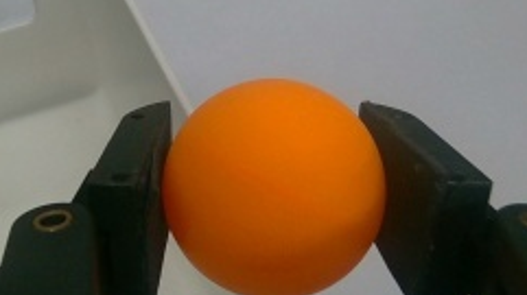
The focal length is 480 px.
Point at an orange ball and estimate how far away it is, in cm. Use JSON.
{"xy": [272, 182], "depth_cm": 8.1}
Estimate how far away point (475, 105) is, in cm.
30.5
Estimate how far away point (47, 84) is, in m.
0.247
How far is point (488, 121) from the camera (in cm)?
30.0
